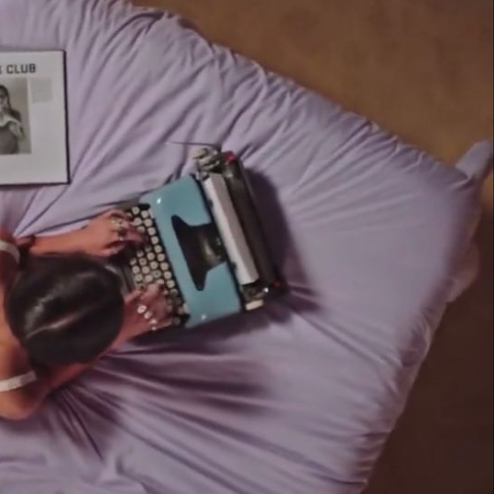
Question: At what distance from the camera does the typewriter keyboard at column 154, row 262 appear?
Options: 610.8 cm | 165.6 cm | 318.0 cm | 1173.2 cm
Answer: 318.0 cm

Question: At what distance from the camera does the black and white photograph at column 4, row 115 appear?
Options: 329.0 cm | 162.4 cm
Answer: 329.0 cm

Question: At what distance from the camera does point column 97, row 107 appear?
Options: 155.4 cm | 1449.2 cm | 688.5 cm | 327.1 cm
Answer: 327.1 cm

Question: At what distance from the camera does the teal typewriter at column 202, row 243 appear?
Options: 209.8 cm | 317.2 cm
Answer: 317.2 cm

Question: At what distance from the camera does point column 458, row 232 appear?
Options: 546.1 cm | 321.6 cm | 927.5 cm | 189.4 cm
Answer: 321.6 cm

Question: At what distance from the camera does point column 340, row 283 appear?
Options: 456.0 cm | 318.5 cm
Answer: 318.5 cm

